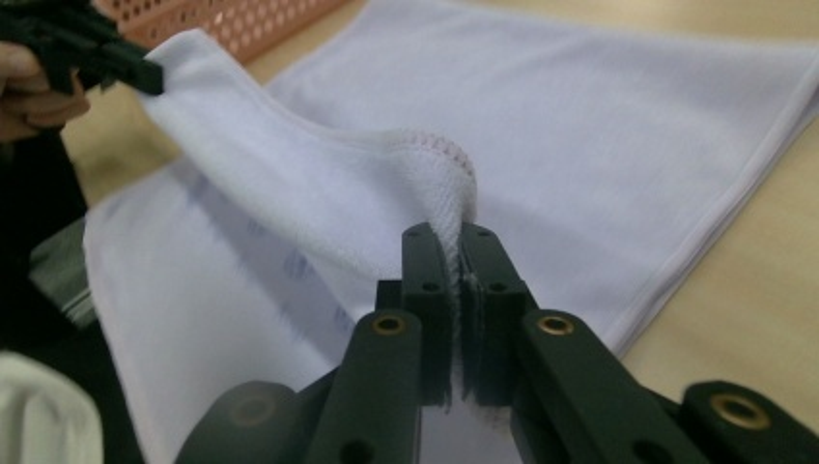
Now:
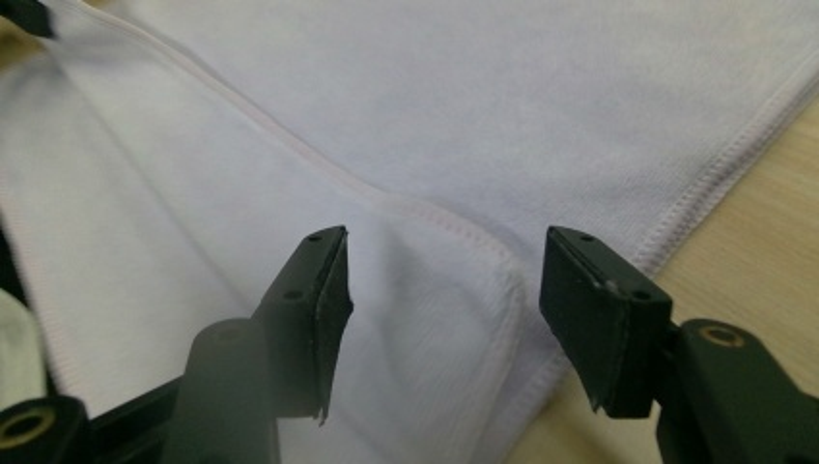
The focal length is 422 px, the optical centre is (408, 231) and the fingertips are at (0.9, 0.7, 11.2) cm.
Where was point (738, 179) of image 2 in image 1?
[670, 296]
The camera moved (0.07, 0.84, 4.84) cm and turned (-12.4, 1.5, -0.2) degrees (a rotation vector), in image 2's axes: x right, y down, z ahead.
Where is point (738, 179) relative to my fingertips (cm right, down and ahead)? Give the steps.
Same point in image 1: (670, 296)
Lens distortion: small
Without the rotation = (670, 296) rotated by (12.4, -1.5, 0.2) degrees = (652, 205)
Shift in x = 652 - 738 = -86 px
Pixels from centre = 652 - 408 = 244 px
Depth = (focal length * move right - pixels from centre * move ahead) / shift = (422 * 0.07 - 244 * 4.84) / (-86) = (29.54 - 1180.96) / (-86) = -1151.42 / (-86) = 13.4 cm
Right of the camera = (x - centre x) * depth / focal length = (738 - 408) * 13.4 / 422 = 10.5 cm
Down from the camera = (y - centre y) * depth / focal length = (179 - 231) * 13.4 / 422 = -1.7 cm
From the fingertips = (right, down, depth) - fingertips = (10.5, -1.7, 13.4) - (0.9, 0.7, 11.2) = (9.6, -2.4, 2.2) cm
Between the fingers? no
